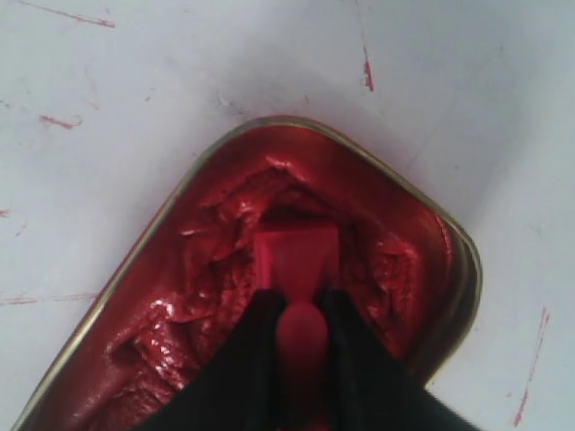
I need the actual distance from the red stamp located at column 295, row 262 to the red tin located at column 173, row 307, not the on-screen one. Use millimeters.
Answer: 40 mm
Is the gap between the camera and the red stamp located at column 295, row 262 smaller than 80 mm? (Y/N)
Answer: N
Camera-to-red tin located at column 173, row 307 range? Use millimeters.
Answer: 133 mm
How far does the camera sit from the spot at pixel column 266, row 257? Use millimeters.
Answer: 114 mm
